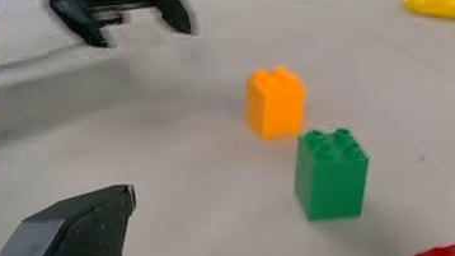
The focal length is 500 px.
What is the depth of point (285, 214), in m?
0.28
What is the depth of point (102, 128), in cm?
35.6
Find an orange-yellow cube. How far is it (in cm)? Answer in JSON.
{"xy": [276, 91], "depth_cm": 33.3}
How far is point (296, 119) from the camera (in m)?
0.35
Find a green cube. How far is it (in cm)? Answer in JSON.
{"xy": [333, 163], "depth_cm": 26.1}
